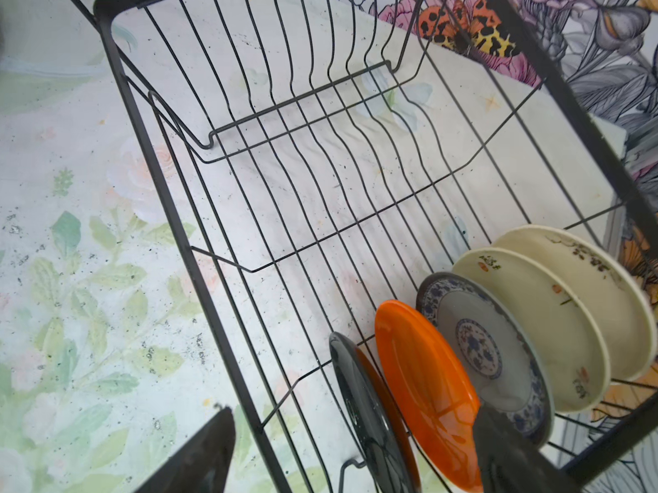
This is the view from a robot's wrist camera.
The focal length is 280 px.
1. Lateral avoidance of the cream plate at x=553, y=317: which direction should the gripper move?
left
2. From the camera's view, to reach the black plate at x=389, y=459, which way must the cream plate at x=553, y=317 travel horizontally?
left
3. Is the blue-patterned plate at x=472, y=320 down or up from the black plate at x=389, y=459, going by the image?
up
